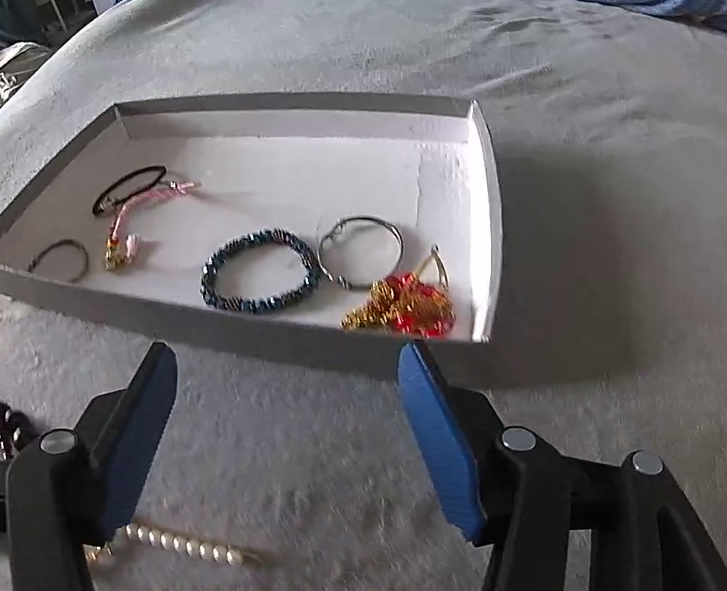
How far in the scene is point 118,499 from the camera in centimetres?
6.7

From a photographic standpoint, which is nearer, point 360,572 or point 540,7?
point 360,572

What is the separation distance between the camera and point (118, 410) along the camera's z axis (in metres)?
0.08

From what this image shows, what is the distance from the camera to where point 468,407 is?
93 mm

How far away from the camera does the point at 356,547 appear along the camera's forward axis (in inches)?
6.12

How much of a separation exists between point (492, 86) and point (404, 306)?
27.8 centimetres

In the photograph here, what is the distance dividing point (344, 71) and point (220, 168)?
182mm

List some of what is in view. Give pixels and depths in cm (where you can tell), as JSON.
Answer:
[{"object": "pink bracelet", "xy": [130, 204]}, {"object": "pearl strand", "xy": [192, 547]}, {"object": "blue beaded bracelet", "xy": [258, 306]}, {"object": "shallow grey tray", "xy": [213, 324], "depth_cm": 18.9}, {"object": "dark beaded bracelet", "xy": [4, 418]}, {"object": "silver bangle", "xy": [348, 220]}]

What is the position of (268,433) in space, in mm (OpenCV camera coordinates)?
(-38, 59, 186)

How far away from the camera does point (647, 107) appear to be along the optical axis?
14.27 inches

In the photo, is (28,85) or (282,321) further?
(28,85)

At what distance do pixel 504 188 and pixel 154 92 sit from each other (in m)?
0.36

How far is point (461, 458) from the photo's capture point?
0.08 metres

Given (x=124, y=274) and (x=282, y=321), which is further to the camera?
(x=124, y=274)

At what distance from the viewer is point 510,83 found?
38.5cm

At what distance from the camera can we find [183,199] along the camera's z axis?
286 millimetres

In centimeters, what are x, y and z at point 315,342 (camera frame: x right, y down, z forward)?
(-1.9, 1.9, 18.4)

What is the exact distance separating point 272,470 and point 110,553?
7.8 centimetres
